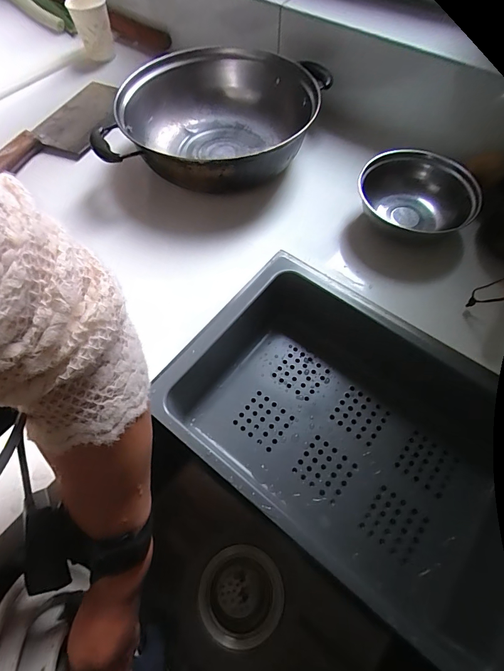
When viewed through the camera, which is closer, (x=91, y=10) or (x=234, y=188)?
(x=234, y=188)

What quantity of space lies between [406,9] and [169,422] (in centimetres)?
71.6

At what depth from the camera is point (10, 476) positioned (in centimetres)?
33.5

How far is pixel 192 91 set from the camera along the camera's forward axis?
59.3cm

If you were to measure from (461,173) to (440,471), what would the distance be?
364 mm

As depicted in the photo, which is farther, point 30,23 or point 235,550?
point 30,23

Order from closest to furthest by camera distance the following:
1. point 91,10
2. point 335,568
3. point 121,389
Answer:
point 121,389
point 335,568
point 91,10

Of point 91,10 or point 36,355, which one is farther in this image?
point 91,10

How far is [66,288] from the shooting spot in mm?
171

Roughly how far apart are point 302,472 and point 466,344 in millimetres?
235

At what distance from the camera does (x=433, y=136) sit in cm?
76.8

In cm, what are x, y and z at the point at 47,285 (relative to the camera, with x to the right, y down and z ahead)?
(-9.6, -2.3, 16.7)

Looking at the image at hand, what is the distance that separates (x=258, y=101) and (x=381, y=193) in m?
0.260

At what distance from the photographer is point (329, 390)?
0.457 m

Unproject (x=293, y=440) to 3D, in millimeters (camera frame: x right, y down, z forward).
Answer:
(50, 127, 428)

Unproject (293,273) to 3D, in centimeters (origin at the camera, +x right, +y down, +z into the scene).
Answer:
(5.1, -7.7, 44.5)

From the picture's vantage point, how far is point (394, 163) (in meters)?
0.483

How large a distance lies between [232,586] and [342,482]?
0.244m

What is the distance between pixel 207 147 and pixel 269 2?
0.253 meters

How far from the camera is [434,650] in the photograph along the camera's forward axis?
0.891 feet

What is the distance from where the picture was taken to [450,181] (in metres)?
0.457

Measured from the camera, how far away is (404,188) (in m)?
0.486

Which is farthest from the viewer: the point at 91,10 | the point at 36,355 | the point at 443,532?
the point at 91,10
